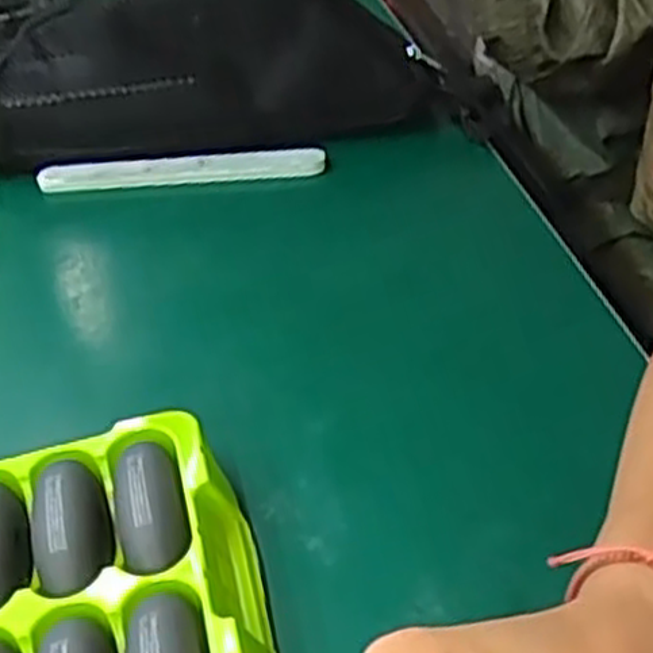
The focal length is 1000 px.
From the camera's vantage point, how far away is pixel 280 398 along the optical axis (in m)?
0.444

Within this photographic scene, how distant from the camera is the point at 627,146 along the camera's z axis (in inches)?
62.22

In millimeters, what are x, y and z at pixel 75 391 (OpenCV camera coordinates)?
(-132, 34, 518)

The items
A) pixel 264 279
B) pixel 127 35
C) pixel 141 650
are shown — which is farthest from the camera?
pixel 127 35

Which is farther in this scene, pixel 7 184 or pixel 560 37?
pixel 560 37

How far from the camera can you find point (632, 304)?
1.364m

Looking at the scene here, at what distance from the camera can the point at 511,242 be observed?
533 mm

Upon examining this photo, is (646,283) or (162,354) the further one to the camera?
(646,283)

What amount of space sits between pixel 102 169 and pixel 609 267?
3.100 ft

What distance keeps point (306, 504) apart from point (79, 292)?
0.213 metres

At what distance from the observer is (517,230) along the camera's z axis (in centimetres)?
54.0

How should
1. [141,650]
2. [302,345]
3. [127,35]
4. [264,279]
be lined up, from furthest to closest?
1. [127,35]
2. [264,279]
3. [302,345]
4. [141,650]

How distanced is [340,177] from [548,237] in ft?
0.441

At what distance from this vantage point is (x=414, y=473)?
16.14 inches

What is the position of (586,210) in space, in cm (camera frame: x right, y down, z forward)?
(40.4, -18.0, 157.8)

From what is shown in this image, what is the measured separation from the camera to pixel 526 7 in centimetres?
151.6

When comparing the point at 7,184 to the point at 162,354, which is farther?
the point at 7,184

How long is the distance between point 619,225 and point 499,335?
4.016 feet

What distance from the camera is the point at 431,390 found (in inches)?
17.78

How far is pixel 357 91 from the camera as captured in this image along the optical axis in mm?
612

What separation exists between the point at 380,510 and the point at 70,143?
342 millimetres

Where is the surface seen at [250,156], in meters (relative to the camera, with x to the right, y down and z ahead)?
(-0.046, -0.103, 0.612)

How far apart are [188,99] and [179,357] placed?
201 millimetres
